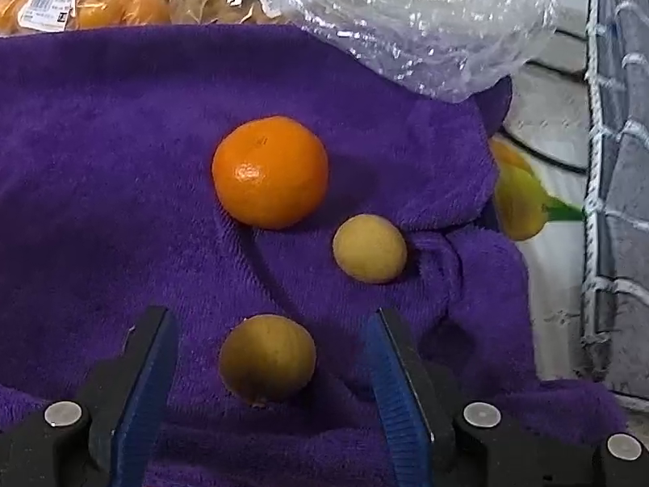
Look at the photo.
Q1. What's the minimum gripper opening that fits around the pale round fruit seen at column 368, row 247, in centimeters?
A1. About 2.6cm across.

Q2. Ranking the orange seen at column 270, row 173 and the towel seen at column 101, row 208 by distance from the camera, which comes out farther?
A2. The towel is the more distant one.

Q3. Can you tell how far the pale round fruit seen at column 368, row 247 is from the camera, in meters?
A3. 0.162m.

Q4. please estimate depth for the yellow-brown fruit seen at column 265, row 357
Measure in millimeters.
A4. Maybe 130mm.

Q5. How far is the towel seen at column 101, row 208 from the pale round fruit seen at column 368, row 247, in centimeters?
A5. Best guess: 11.2cm.

